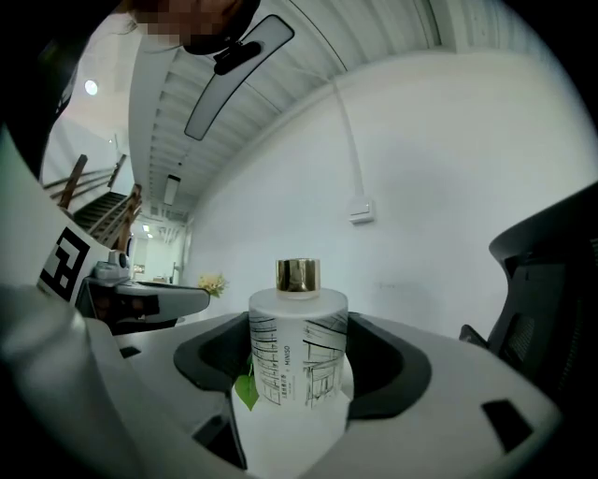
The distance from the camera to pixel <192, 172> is 2027 mm.
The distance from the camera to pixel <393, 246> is 436 mm.
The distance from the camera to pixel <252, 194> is 1109 mm.
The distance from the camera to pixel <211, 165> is 1942 mm.
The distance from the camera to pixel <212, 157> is 1789 mm.
